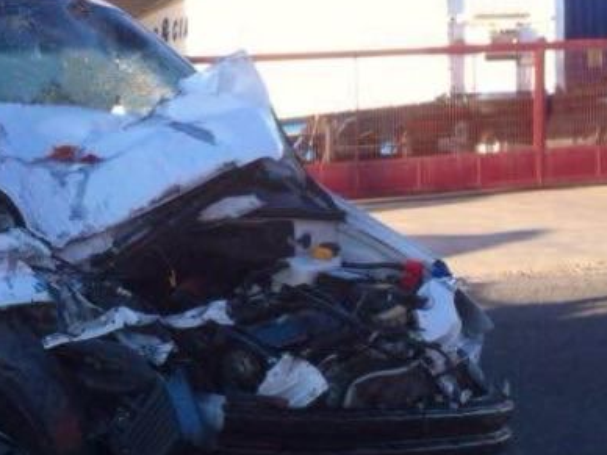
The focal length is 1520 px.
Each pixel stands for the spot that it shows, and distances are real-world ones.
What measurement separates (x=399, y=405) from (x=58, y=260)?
1.04 m

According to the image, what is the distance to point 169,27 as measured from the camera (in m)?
32.2

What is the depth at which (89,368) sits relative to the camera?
404 centimetres

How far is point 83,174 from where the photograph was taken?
4.54 metres

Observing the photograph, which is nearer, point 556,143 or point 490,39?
point 556,143

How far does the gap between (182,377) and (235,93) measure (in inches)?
52.5

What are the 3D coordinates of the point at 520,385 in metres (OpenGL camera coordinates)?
(1.18, -0.87, -8.51)

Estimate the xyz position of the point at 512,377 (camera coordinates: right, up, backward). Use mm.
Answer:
(1169, -849, -8714)

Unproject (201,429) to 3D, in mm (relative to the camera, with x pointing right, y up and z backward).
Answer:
(-263, -521, -3903)

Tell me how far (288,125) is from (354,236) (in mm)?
12535

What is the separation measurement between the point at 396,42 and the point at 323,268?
23.7m

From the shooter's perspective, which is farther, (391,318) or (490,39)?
(490,39)

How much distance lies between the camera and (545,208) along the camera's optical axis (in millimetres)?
18237

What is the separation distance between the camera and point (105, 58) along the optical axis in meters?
5.41

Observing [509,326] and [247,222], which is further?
[509,326]

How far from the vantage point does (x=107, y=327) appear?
4054 millimetres

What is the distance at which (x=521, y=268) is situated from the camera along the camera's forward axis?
43.6ft

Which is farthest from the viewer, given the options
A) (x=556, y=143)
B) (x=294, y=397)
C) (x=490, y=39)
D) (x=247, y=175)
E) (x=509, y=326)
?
(x=490, y=39)

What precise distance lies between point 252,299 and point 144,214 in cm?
42

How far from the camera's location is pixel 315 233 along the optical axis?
486cm

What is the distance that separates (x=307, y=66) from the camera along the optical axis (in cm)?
1923

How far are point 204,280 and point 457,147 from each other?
15418 millimetres

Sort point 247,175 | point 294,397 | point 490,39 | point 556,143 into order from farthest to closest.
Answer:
point 490,39 → point 556,143 → point 247,175 → point 294,397
